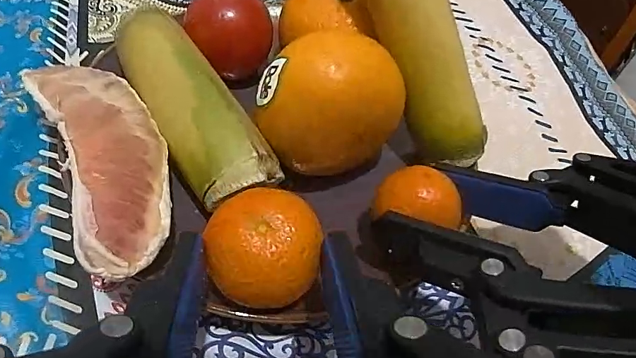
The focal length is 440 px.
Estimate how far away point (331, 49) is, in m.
0.16
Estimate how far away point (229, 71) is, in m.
0.21
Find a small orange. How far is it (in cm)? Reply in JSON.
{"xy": [263, 238], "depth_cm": 11.4}
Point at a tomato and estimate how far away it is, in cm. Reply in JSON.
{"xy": [227, 21], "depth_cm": 20.5}
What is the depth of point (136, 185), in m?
0.14
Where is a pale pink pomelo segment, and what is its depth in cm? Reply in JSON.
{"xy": [114, 142], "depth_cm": 15.2}
